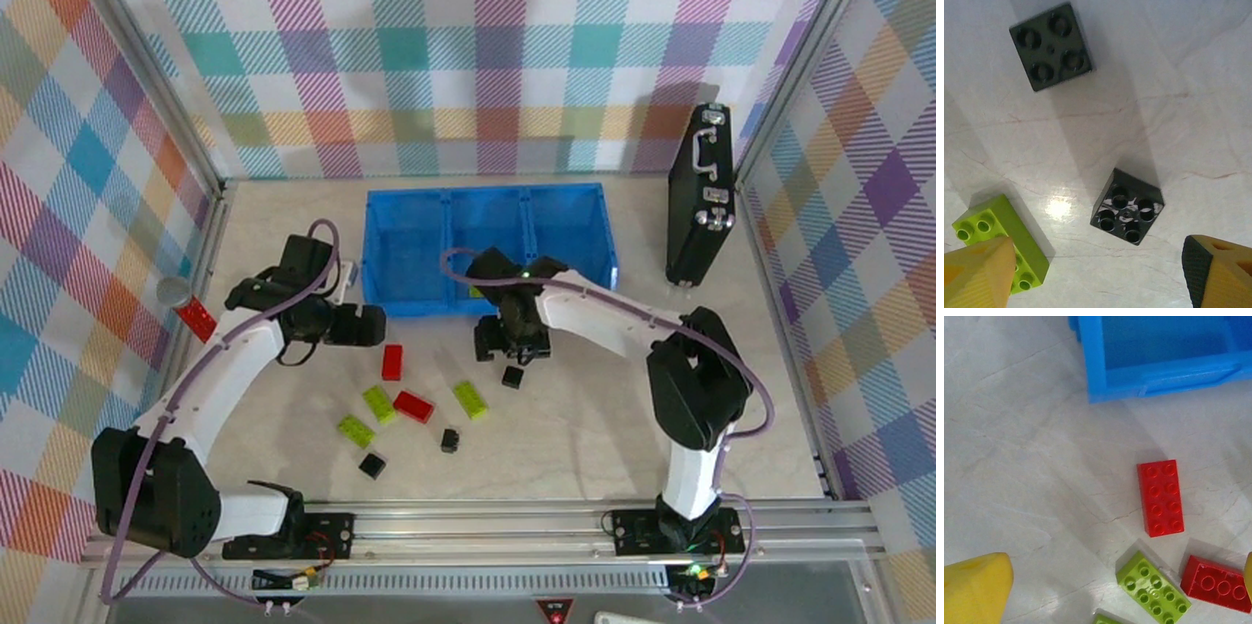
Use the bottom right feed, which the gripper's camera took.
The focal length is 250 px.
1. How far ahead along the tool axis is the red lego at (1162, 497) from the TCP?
4.5 in
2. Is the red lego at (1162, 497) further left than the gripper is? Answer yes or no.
no
